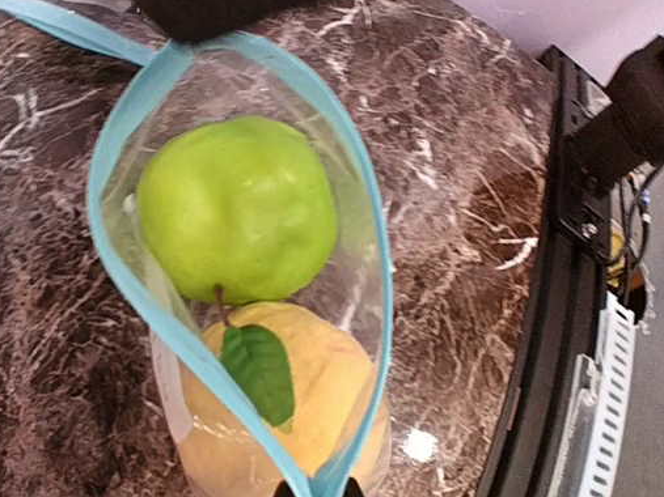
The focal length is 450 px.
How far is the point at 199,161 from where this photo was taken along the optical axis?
0.14m

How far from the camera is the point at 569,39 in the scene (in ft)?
1.61

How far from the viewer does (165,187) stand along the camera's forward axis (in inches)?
5.31

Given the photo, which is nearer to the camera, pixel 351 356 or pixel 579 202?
pixel 351 356

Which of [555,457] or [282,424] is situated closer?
[282,424]

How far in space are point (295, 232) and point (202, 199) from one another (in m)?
0.03

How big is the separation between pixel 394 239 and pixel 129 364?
16.5cm

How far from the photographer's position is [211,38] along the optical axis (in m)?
0.07

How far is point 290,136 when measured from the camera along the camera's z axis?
146 millimetres

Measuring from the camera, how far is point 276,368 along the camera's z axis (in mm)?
119

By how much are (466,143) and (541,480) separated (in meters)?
0.25

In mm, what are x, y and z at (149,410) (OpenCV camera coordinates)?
(-81, 73, 182)

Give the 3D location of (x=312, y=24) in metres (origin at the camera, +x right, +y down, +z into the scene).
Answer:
(-0.014, -0.181, 0.332)

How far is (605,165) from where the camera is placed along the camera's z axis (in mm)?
344

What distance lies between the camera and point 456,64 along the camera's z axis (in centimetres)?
38.0

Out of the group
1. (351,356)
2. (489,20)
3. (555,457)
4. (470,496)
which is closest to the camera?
(351,356)

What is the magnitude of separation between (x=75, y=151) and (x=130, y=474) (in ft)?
0.56

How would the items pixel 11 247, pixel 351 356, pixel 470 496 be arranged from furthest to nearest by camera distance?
pixel 470 496 → pixel 11 247 → pixel 351 356

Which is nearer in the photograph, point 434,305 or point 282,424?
point 282,424

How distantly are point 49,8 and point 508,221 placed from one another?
13.71 inches

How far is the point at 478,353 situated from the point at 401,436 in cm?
7.3

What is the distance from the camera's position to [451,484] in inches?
8.50

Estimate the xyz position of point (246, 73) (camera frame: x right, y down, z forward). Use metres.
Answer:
(-0.050, -0.105, 0.252)
